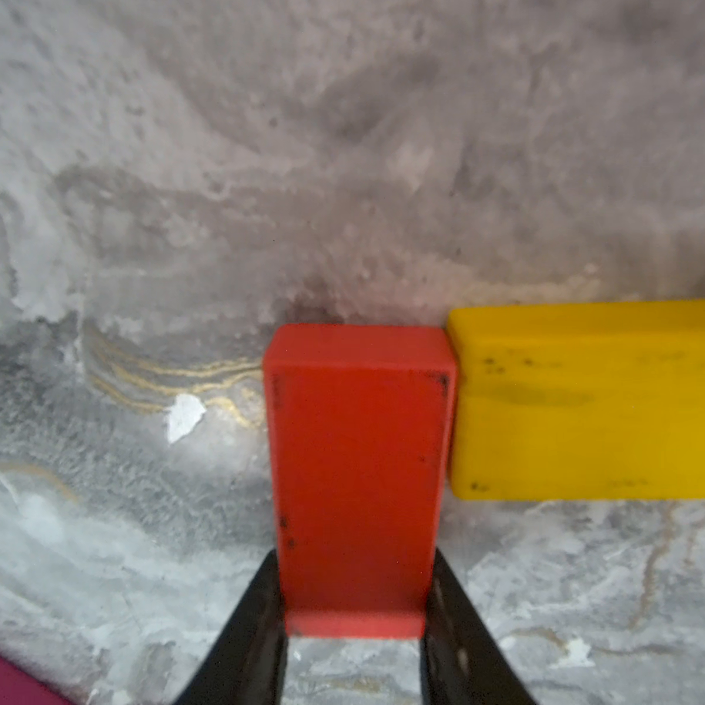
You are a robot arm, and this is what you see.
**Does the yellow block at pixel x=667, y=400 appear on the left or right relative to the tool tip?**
Easy: right.

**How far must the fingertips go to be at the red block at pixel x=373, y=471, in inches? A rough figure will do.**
About 2 in.

